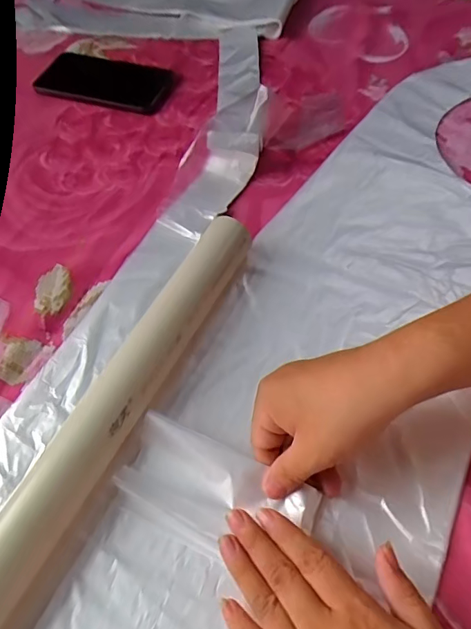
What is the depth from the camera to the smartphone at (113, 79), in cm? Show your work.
Opposite edges: (44, 70), (170, 96)
Real size across the line of sight ≈ 15.5 cm
Size in the image = √((170 − 44)² + (96 − 70)²) = 129 px
Focal length ≈ 460 px
Distance = focal length × real size ÷ size in the image = 460 × 15.5 ÷ 129 = 55.3 cm
